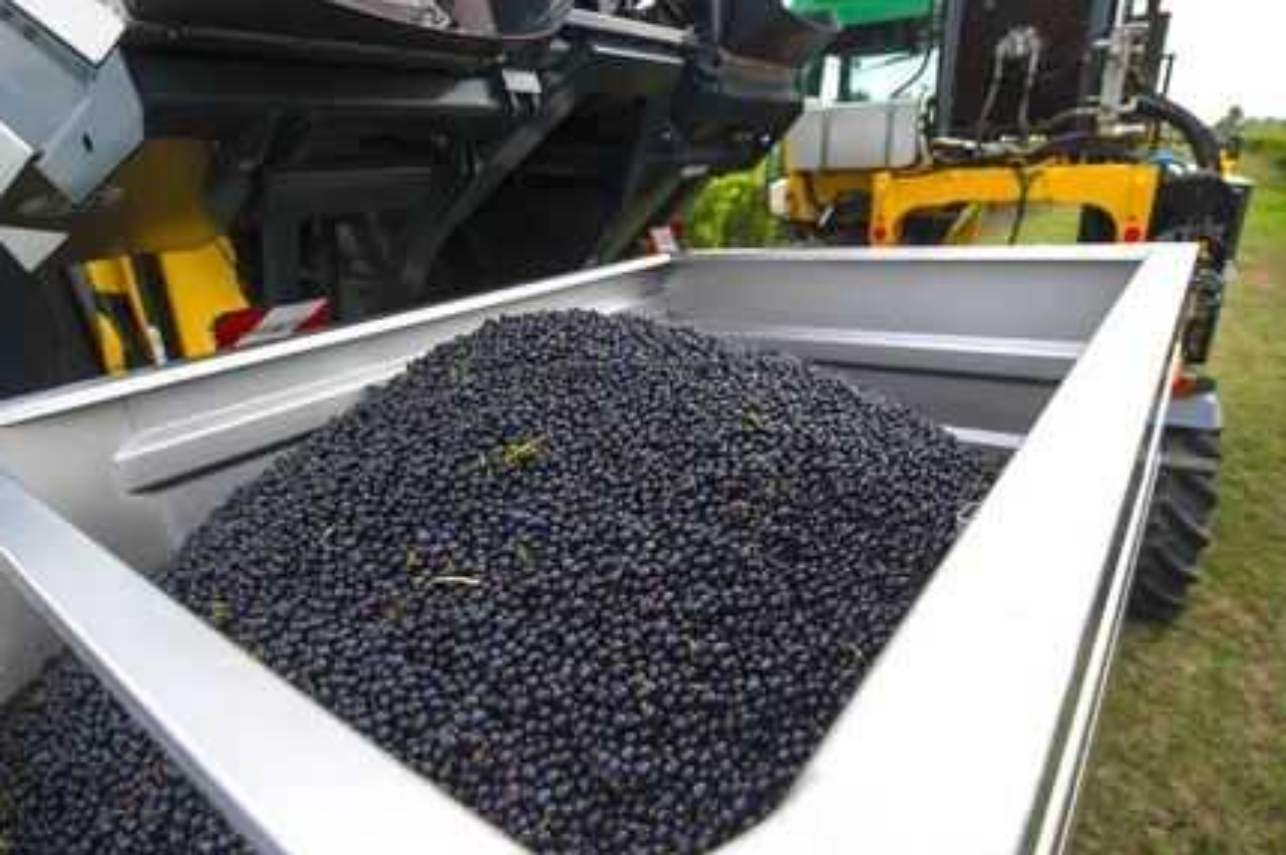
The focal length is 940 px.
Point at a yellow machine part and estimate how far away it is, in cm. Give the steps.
Location: (985, 189)
Endpoints: (791, 198), (1155, 189)
Apparent size = √((1155 - 791)² + (198 - 189)²) = 364 px
True size ≈ 162.2 cm
Distance = focal length · true size / apparent size = 940 · 162.2 / 364 = 418.9 cm
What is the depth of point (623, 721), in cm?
148.5
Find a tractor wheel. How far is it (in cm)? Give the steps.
Location: (1176, 524)
Endpoints: (1155, 617), (1200, 431)
Apparent size = √((1200 - 1155)² + (617 - 431)²) = 191 px
True size ≈ 69.4 cm
Distance = focal length · true size / apparent size = 940 · 69.4 / 191 = 341.5 cm
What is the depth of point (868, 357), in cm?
291.0
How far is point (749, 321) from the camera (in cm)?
320.9
